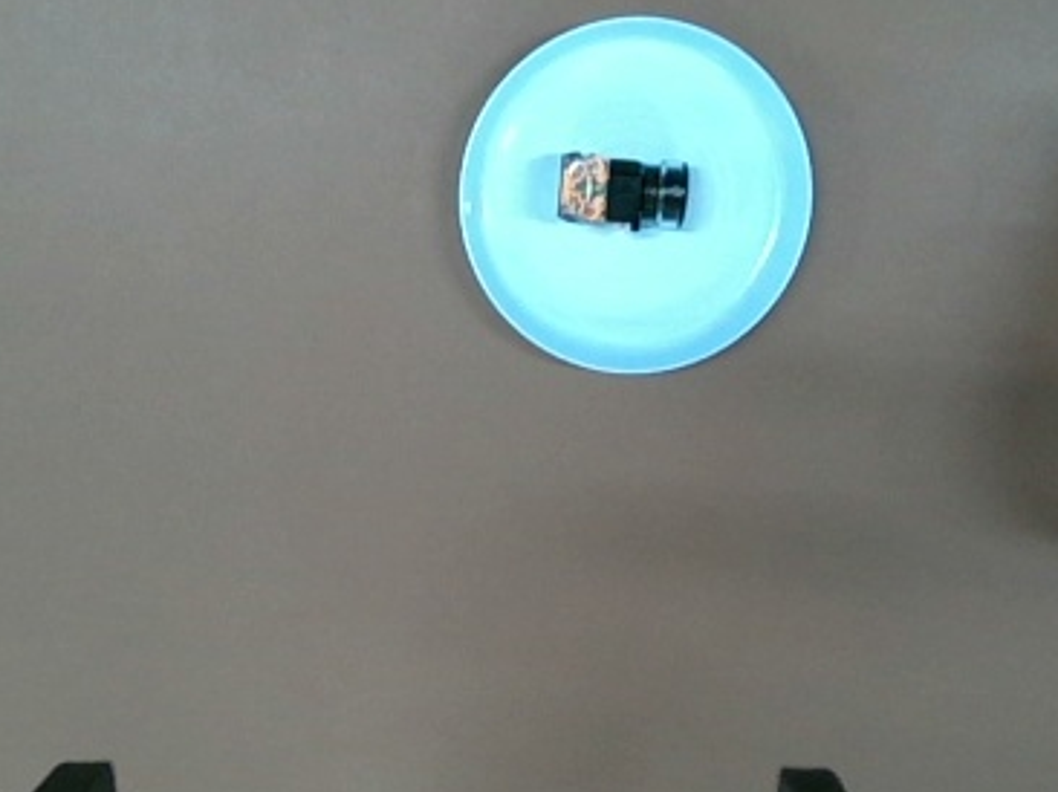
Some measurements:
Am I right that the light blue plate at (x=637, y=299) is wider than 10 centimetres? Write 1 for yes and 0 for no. 1
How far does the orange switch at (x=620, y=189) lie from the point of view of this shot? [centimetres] It's roughly 57 centimetres from the lens.
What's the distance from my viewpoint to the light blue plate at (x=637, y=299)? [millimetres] It's roughly 613 millimetres from the lens.
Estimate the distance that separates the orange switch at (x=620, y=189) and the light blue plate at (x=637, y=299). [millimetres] approx 66 millimetres
